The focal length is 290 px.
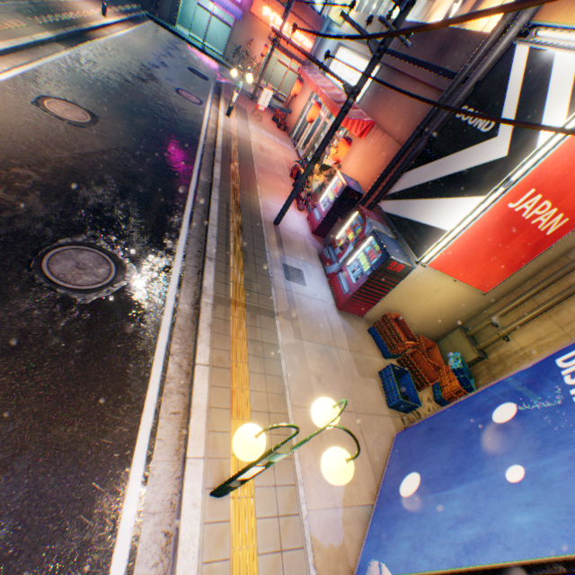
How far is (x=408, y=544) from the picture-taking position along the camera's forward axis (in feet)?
11.2

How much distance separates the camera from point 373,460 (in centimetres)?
520

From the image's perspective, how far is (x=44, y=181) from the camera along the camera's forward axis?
233 inches

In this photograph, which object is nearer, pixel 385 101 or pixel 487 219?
pixel 487 219

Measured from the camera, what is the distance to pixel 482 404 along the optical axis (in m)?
4.31

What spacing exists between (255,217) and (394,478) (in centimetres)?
742

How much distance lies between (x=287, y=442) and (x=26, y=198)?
6520 mm

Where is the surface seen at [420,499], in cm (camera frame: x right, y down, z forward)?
(176, 282, 382)

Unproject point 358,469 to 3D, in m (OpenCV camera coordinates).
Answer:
(1.22, 3.12, 4.93)

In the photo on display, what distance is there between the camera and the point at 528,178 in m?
5.60

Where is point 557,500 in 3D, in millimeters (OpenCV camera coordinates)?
(2362, 1867, 2516)

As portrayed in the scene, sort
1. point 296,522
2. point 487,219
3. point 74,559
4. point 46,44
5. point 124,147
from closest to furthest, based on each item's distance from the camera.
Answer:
1. point 74,559
2. point 296,522
3. point 487,219
4. point 124,147
5. point 46,44

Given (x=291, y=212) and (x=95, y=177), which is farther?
(x=291, y=212)

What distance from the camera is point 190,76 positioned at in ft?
56.2

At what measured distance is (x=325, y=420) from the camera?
2680 mm

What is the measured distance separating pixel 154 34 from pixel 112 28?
5193 mm

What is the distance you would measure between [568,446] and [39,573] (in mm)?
5199

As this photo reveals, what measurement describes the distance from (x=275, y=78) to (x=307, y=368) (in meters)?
34.1

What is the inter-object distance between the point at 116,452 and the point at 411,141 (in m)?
9.38

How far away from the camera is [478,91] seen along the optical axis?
6.64m

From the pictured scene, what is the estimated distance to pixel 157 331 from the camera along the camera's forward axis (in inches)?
195

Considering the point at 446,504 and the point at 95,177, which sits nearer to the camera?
the point at 446,504

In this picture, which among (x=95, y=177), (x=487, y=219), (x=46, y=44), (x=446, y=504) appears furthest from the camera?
(x=46, y=44)
